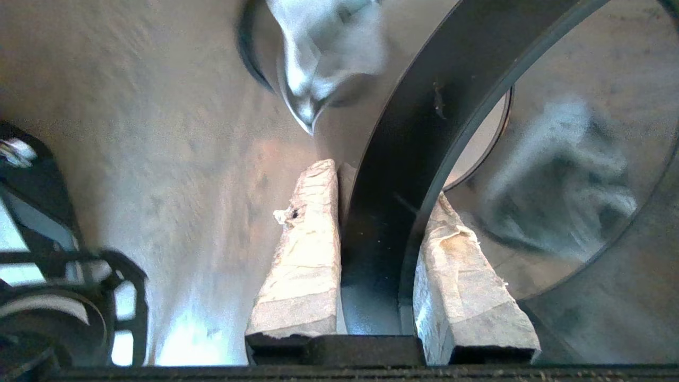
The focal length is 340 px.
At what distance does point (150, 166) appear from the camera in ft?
2.37

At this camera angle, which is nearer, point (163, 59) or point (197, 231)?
point (163, 59)

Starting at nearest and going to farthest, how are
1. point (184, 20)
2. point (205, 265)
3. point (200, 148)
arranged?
point (184, 20)
point (200, 148)
point (205, 265)

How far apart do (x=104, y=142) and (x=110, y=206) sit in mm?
144

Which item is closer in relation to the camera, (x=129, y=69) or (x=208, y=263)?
(x=129, y=69)

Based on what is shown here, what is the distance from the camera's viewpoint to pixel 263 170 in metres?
0.83

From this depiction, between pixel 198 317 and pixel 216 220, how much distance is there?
0.32 metres

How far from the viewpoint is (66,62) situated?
585 mm

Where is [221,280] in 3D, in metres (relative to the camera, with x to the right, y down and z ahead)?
(-0.328, 0.240, 0.933)

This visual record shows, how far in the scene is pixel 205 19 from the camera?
0.63 metres

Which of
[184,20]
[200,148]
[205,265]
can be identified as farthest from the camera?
[205,265]

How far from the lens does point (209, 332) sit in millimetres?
1006

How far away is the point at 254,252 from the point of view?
0.93m

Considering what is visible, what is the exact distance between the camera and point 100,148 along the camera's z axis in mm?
669

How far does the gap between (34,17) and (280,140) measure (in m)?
0.47

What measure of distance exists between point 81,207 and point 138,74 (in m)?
0.31

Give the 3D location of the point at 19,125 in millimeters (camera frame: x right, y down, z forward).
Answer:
(-569, -118, 600)

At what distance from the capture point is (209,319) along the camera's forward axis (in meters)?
0.98

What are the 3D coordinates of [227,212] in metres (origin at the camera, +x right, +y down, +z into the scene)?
(-0.279, 0.049, 0.841)

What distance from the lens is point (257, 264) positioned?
95.2 cm

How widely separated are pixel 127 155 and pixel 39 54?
210 millimetres

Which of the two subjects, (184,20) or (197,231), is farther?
(197,231)

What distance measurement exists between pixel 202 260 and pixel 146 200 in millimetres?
215
